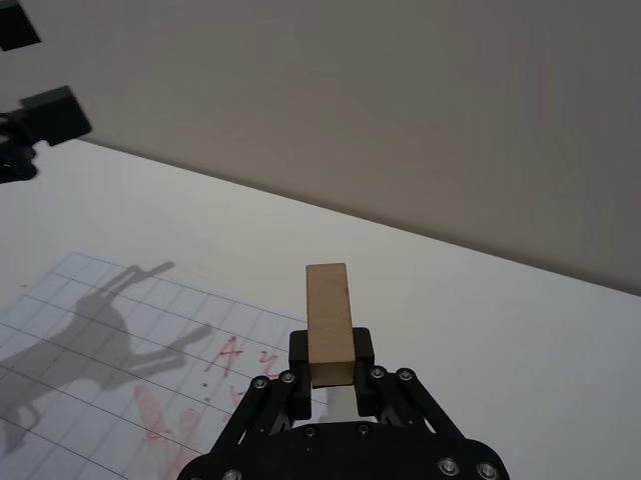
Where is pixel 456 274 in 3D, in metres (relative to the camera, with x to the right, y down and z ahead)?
(0.120, 0.030, 0.344)

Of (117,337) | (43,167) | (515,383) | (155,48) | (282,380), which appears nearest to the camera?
(282,380)

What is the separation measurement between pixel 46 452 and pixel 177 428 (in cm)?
8.9

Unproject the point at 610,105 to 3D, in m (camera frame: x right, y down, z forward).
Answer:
(0.182, -0.085, 0.245)

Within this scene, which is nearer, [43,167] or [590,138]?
[590,138]

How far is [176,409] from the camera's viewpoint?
0.911ft

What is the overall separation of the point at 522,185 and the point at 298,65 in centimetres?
20.2

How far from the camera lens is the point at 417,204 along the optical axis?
36.6 cm

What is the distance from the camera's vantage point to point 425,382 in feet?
0.928

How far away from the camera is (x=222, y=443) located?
4.69 inches

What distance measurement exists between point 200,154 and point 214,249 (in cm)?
13.1

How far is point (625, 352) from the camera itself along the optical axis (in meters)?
0.288

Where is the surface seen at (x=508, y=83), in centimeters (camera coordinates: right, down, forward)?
(12.6, -10.5, 26.1)

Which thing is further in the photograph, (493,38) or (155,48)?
(155,48)

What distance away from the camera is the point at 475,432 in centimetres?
25.9

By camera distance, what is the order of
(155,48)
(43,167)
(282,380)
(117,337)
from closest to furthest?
(282,380)
(117,337)
(155,48)
(43,167)

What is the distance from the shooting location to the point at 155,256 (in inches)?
14.95

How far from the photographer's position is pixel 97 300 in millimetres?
347

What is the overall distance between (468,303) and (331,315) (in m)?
0.198

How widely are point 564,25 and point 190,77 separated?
30.8 centimetres

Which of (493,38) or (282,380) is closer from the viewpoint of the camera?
(282,380)

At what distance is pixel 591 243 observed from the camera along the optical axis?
315 mm

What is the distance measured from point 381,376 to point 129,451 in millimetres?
206
